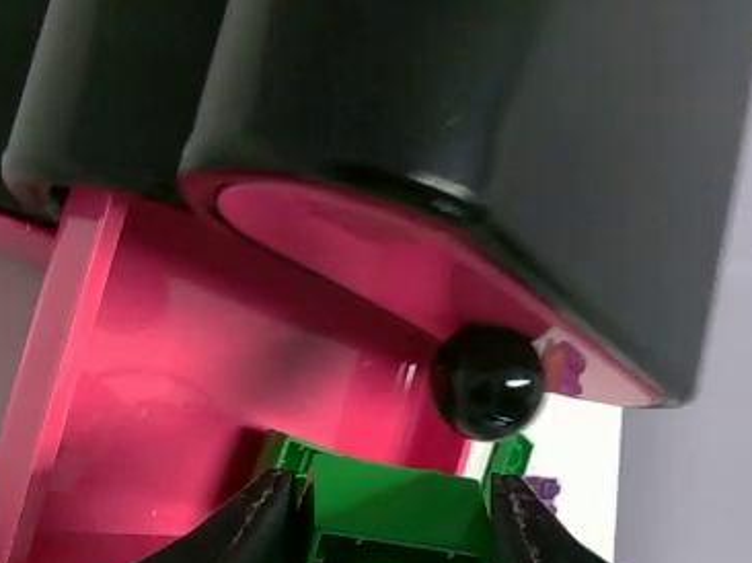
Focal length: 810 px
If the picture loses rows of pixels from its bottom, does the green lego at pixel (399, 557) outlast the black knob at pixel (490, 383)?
no
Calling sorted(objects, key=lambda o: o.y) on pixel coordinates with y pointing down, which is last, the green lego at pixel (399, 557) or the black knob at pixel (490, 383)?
the green lego
